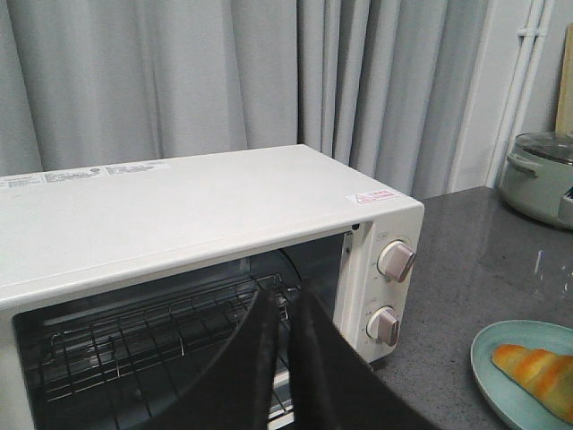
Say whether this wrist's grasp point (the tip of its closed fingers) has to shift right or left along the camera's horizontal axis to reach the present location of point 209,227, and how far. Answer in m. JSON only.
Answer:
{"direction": "left", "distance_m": 0.058}

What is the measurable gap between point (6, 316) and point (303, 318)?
8.66 inches

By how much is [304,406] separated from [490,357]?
1.578ft

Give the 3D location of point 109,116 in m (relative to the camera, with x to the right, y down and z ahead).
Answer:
(-0.221, -0.100, 0.553)

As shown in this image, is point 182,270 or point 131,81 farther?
point 131,81

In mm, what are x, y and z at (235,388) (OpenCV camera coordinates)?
(-8, 30, 69)

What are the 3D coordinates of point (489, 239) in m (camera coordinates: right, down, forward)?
(0.350, 0.074, 0.770)

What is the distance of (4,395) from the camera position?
0.258 m

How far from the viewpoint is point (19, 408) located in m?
0.267

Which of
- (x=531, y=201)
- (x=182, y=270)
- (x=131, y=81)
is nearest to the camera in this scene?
(x=182, y=270)

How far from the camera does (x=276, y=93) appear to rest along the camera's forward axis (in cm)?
69.8

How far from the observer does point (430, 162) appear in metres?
0.960

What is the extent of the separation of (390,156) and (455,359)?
0.470 meters

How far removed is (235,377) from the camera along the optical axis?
7.3cm

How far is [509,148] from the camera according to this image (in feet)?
3.288

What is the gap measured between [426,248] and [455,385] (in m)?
0.290

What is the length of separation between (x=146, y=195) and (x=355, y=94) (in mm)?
505

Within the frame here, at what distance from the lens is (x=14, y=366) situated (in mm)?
257

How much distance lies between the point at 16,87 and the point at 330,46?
443 mm

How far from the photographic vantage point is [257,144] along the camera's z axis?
722 millimetres

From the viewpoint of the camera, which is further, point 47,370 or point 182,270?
point 47,370

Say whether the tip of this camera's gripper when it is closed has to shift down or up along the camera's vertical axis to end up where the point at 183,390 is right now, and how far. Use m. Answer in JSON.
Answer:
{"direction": "down", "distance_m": 0.146}

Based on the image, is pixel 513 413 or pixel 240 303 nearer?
pixel 513 413

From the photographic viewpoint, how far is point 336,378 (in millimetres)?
74

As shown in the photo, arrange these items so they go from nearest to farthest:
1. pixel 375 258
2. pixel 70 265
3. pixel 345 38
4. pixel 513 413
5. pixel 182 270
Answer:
pixel 70 265, pixel 182 270, pixel 375 258, pixel 513 413, pixel 345 38

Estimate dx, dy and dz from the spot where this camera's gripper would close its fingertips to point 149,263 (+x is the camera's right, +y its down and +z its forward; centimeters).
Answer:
(-8.6, 0.9, 16.4)

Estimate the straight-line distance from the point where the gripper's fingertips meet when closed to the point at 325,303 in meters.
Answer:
0.338
